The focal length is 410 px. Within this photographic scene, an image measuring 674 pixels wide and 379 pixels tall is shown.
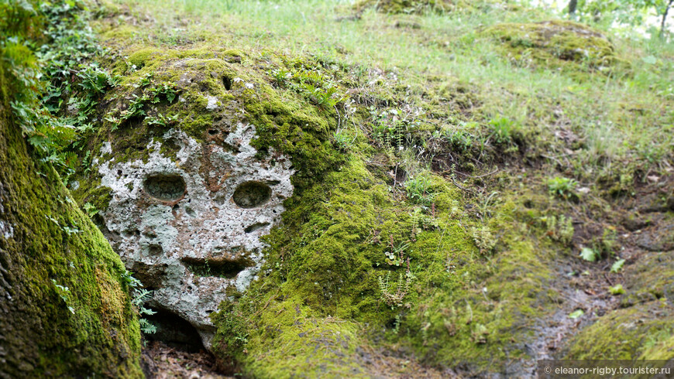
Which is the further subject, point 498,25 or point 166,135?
point 498,25

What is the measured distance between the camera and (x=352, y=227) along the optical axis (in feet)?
14.2

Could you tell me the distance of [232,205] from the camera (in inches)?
168

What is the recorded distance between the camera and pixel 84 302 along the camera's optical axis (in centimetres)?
301

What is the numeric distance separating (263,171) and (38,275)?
216 cm

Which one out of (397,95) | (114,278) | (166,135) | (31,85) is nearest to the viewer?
(31,85)

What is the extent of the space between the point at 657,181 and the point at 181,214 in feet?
17.0

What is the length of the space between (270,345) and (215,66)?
10.5 ft

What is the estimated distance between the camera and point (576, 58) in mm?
7730

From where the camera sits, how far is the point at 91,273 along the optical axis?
10.6 ft

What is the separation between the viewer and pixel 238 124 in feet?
14.3

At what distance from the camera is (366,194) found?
4.63 m

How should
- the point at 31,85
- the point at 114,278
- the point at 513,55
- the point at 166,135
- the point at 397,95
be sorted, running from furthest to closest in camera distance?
the point at 513,55 > the point at 397,95 > the point at 166,135 > the point at 114,278 > the point at 31,85

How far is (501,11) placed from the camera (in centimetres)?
1025

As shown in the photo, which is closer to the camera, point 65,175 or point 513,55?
point 65,175

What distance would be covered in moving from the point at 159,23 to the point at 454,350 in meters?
6.58

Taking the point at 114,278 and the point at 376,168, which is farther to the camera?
the point at 376,168

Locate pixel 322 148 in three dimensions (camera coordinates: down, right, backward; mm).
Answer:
(-476, -165, -4707)

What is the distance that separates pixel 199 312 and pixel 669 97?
6.94 m

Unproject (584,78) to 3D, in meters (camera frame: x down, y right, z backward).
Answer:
(-1.92, 4.28, -7.09)

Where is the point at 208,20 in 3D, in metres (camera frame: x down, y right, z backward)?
(-2.97, -2.27, -7.20)

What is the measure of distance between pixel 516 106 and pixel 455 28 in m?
4.00

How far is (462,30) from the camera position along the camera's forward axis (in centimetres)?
905
